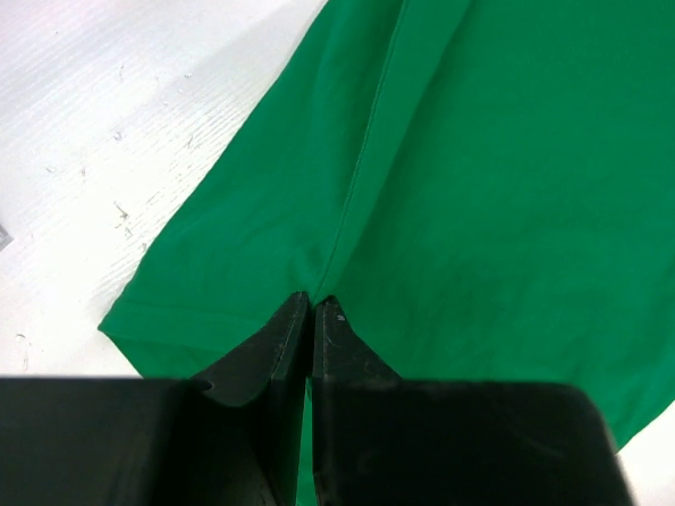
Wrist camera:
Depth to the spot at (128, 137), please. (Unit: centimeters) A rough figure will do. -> Somewhere near 26 centimeters.
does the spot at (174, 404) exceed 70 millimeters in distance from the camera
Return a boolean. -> false
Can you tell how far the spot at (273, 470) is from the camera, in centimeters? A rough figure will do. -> 6 centimeters, roughly.
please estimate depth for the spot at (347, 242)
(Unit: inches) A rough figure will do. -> The depth is 11 inches.
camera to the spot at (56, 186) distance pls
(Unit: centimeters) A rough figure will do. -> 26 centimeters.
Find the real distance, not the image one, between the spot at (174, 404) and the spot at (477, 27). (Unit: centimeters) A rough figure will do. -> I'd say 30 centimeters.
